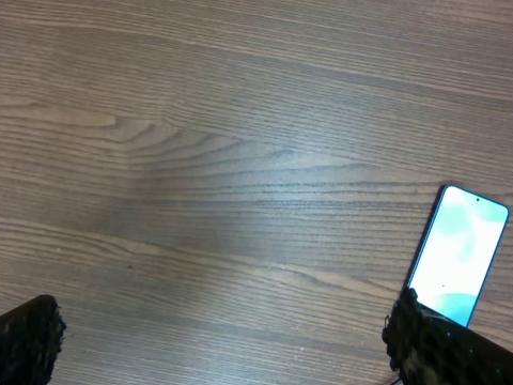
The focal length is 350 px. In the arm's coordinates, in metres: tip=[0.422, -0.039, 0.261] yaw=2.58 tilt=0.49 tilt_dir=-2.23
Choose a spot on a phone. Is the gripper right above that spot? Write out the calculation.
Phone: pixel (466, 226)
Where the gripper would land: (215, 232)
Error right in the picture ≈ 0.263 m
Error up in the picture ≈ 0.010 m
Picture right, in the arm's axes = (cos(yaw), sin(yaw)) = (cos(2.58), sin(2.58)) = (-0.846, 0.533)
Picture up, in the arm's axes = (-sin(yaw), cos(yaw)) = (-0.533, -0.846)
Move = error right * picture right + error up * picture up = 0.263 * (-0.846, 0.533) + 0.010 * (-0.533, -0.846) = (-0.228, 0.132) m
Target = tip + move = (0.422, -0.039) + (-0.228, 0.132) = (0.194, 0.093) m
Distance to move = sqrt((-0.228)^2 + 0.132^2) = 0.263 m
Lined up (within 0.02 m)? 0.263 >= 0.02, so no
